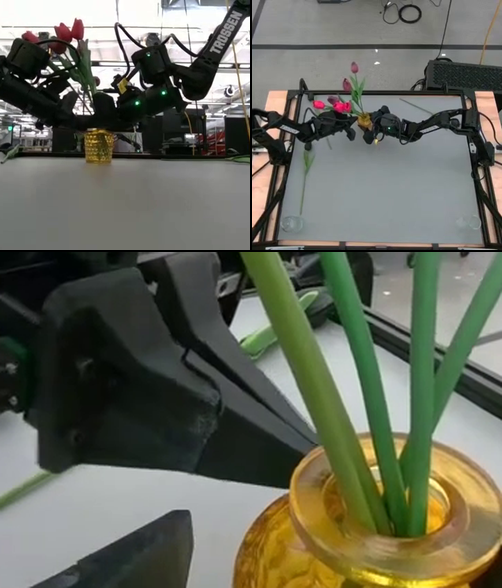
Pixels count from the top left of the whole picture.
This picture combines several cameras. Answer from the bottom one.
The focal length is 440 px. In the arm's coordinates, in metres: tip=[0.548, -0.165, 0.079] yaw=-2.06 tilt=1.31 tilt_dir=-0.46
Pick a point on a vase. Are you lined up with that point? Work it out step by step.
Vase: at (387, 573)
Where the gripper would land, going straight down: (330, 527)
Error right in the image ≈ 0.010 m
Error up in the image ≈ -0.023 m
Image right, in the arm's axes = (cos(yaw), sin(yaw)) = (cos(-2.06), sin(-2.06)) = (-0.470, -0.883)
Image up, in the arm's axes = (-sin(yaw), cos(yaw)) = (0.883, -0.470)
Move = error right × image right + error up × image up = 0.010 × (-0.470, -0.883) + (-0.023) × (0.883, -0.470) = (-0.025, 0.002) m
Target = tip + move = (0.548, -0.165) + (-0.025, 0.002) = (0.523, -0.163) m
Length of the move = √((-0.025)² + 0.002²) = 0.025 m
Lined up (within 0.02 m)? 0.025 ≥ 0.02, so no
